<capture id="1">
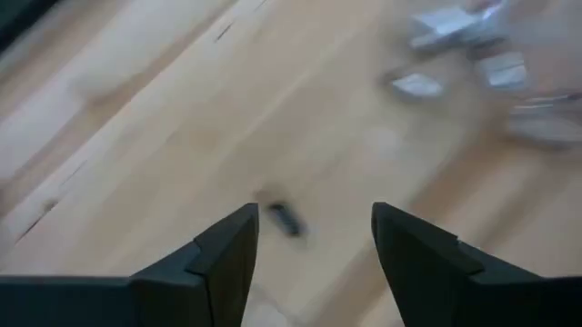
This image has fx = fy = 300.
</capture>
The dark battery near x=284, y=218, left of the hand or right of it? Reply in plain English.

Left!

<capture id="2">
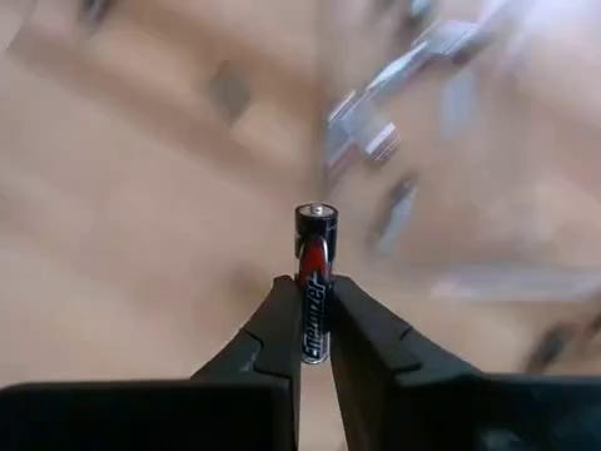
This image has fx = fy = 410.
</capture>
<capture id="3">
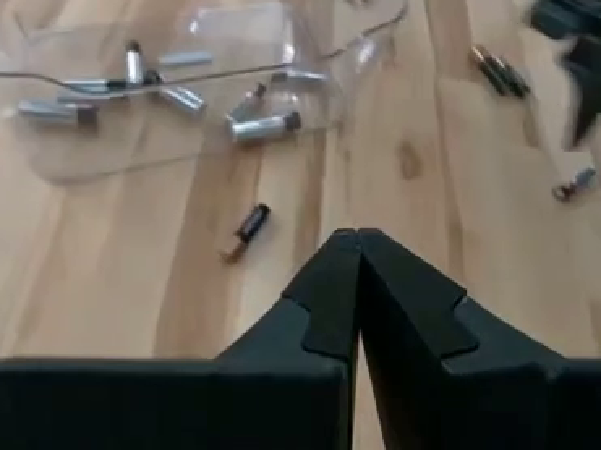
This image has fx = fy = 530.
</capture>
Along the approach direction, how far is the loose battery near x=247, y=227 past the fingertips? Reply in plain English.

20.2 cm ahead.

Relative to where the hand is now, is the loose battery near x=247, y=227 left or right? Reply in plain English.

Hmm, left.

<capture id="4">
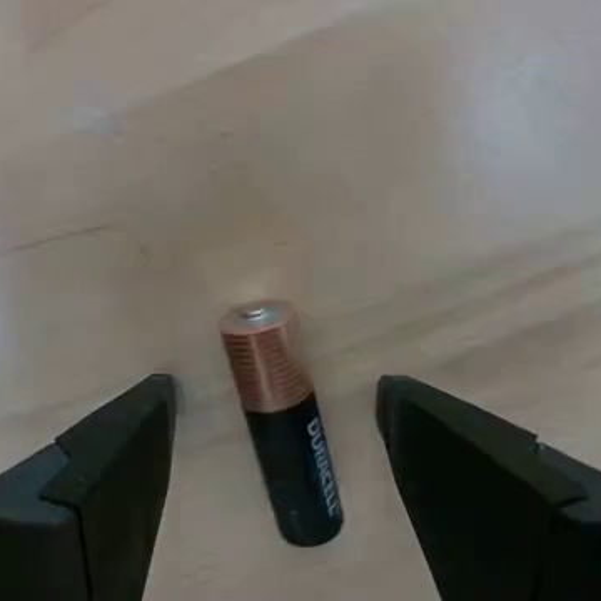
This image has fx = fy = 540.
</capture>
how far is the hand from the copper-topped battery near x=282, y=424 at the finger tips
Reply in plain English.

About 1.0 cm.

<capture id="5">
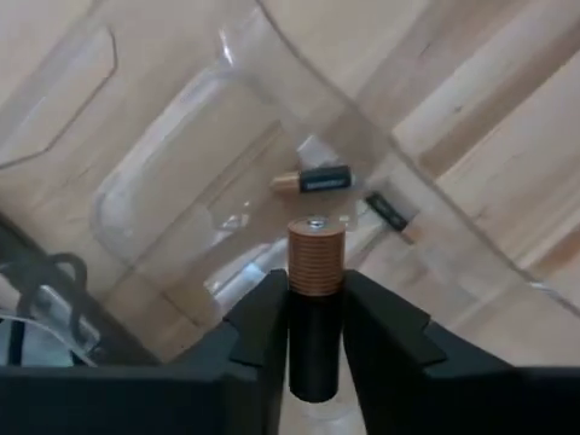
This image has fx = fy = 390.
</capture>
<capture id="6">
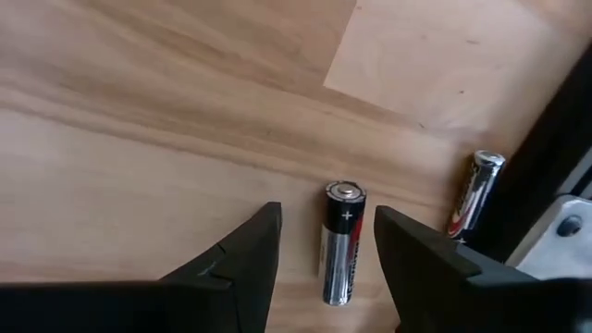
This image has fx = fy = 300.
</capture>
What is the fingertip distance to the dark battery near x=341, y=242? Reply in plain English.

The fingertips are 1.0 cm from the dark battery near x=341, y=242.

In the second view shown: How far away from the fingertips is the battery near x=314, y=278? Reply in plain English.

Approximately 1.6 cm.

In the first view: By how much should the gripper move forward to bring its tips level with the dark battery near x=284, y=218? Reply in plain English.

Estimated 12.1 cm.

